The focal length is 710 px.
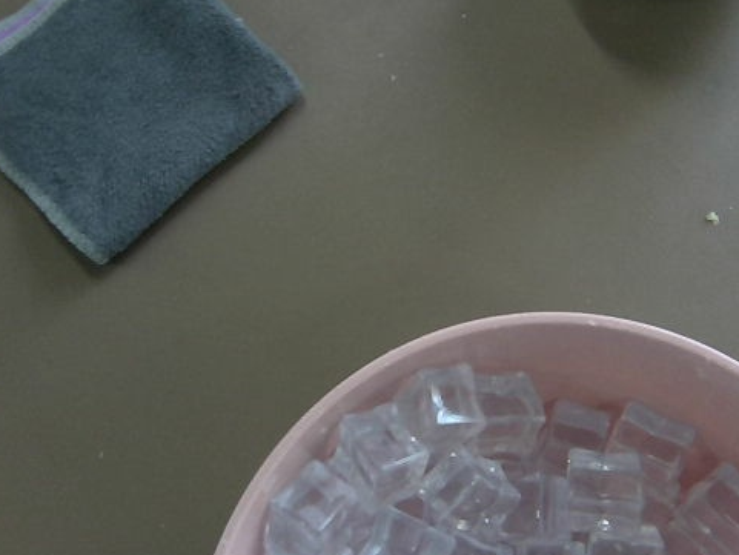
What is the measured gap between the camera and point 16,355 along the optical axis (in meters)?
0.32

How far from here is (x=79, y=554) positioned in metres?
0.30

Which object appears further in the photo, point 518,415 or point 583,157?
point 583,157

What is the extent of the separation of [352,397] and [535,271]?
0.13m

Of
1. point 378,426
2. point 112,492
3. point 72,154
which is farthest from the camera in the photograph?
point 72,154

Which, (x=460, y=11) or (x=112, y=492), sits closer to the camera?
(x=112, y=492)

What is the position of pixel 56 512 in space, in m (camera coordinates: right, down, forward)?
(-0.130, 0.098, 0.301)

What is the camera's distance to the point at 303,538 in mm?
218

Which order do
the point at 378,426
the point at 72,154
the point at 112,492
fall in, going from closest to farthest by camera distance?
the point at 378,426 < the point at 112,492 < the point at 72,154

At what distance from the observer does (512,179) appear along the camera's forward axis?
1.052 feet

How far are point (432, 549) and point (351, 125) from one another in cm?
19.1

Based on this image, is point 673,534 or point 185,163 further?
point 185,163

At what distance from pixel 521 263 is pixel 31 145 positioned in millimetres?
228

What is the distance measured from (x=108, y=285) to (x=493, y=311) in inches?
6.76

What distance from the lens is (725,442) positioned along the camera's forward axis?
234 millimetres

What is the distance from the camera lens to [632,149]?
320 millimetres

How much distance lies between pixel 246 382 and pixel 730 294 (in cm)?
21.2

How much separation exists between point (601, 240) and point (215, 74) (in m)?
0.19

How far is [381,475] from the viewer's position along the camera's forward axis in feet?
0.73

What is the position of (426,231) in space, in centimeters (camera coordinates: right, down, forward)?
(2.6, -2.1, 31.8)

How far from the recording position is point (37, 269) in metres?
0.33

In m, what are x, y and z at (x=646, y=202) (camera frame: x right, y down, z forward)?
(0.124, -0.034, 0.313)

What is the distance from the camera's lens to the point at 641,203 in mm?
313
